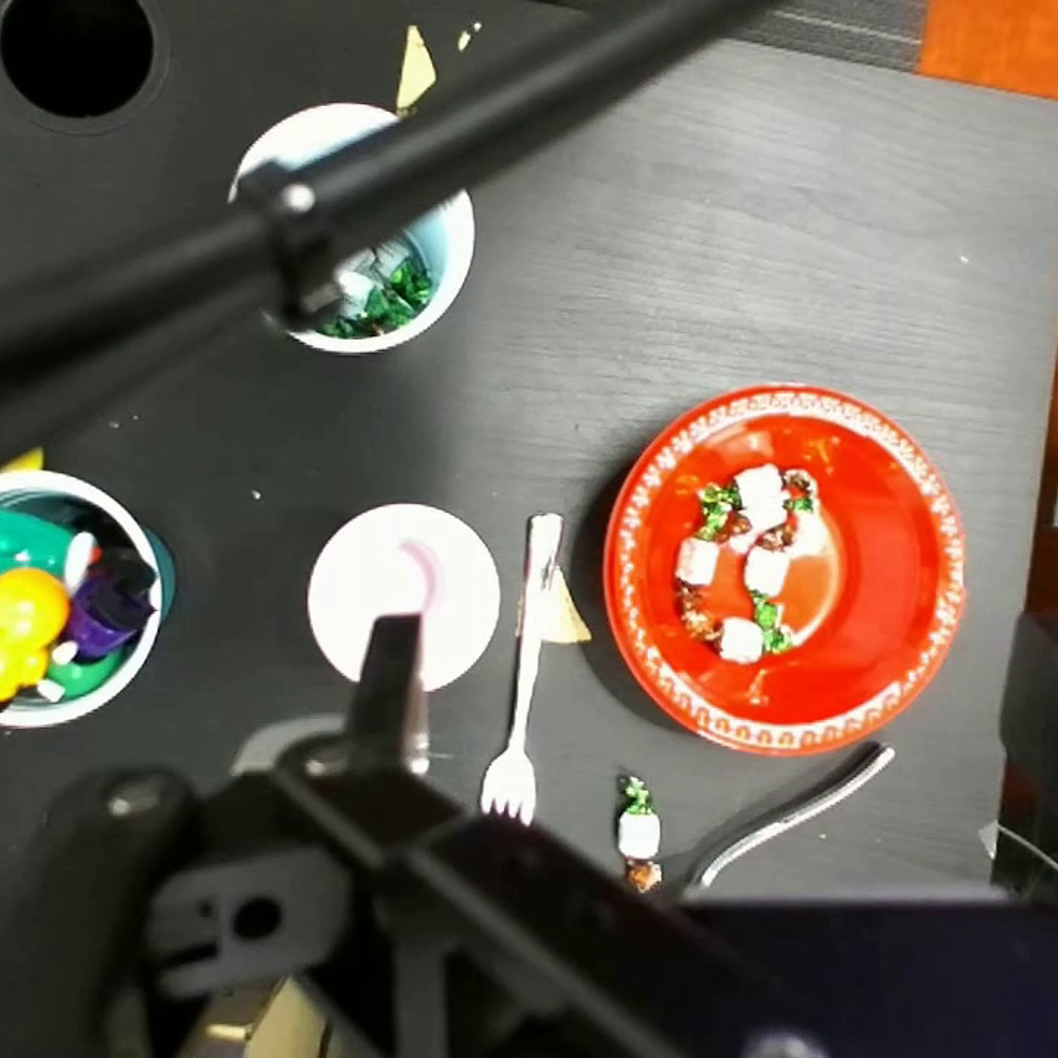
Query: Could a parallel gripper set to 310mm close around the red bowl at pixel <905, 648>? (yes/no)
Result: yes
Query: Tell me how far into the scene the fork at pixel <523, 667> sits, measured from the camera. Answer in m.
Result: 0.549
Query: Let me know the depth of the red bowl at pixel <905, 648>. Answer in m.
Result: 0.530
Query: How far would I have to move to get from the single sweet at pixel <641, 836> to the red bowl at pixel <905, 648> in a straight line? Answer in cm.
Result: 16.3
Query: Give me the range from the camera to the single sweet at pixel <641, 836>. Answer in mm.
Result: 556
